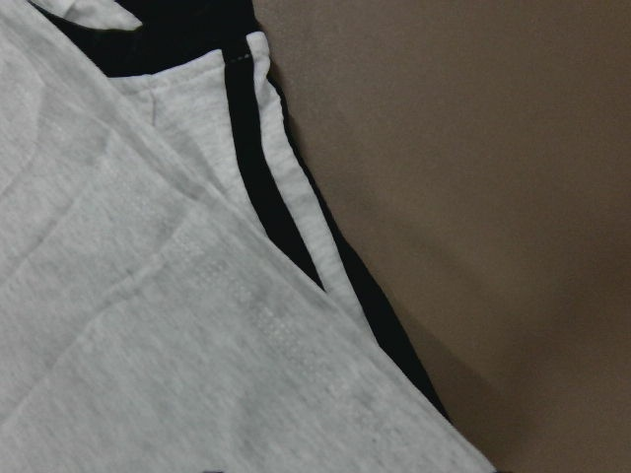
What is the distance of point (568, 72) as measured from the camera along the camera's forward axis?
16.9cm

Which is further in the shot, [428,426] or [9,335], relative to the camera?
[9,335]

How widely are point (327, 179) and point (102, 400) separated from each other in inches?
4.69

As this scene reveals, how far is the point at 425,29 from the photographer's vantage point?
0.578 ft

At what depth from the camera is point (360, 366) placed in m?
0.163

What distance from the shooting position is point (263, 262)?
16.9cm

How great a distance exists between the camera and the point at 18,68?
190 mm

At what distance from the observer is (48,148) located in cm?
18.6

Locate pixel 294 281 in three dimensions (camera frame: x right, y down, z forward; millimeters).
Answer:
(-8, 17, 168)

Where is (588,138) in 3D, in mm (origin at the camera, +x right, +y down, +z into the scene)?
(98, -35, 165)

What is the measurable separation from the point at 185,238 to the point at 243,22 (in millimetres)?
88

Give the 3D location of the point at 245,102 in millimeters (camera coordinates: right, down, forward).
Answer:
(-27, -51, 174)

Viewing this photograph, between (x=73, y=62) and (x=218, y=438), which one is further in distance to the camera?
(x=73, y=62)

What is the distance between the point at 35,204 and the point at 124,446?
0.334ft

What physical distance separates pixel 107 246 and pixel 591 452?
18.9 centimetres

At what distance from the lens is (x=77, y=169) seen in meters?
0.183

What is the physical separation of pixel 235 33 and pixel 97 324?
0.409 feet

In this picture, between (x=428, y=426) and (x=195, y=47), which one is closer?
(x=428, y=426)

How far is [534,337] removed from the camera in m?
0.159

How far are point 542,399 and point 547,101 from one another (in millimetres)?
107

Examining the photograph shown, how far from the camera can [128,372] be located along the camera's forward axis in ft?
0.562
